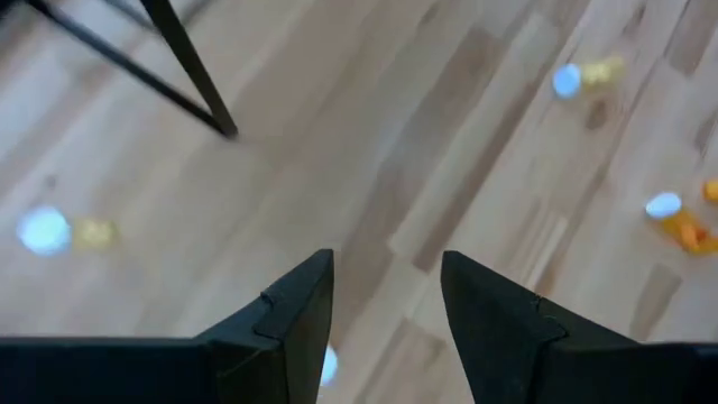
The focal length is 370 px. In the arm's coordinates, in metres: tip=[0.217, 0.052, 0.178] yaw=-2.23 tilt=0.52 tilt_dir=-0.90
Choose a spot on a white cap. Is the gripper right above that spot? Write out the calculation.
White cap: at (567, 76)
Spot straight below the gripper: (342, 264)
Offset right in the picture: about 0.206 m
Offset up in the picture: about 0.171 m
Picture right, in the arm's axes = (cos(yaw), sin(yaw)) = (cos(-2.23), sin(-2.23)) = (-0.612, -0.790)
Picture up, in the arm's axes = (-sin(yaw), cos(yaw)) = (0.790, -0.612)
Move = offset right * picture right + offset up * picture up = 0.206 * (-0.612, -0.790) + 0.171 * (0.790, -0.612) = (0.009, -0.267) m
Target = tip + move = (0.217, 0.052) + (0.009, -0.267) = (0.226, -0.215) m
Length of the move = sqrt(0.009^2 + (-0.267)^2) = 0.267 m
Lined up (within 0.02 m)? 0.267 >= 0.02, so no
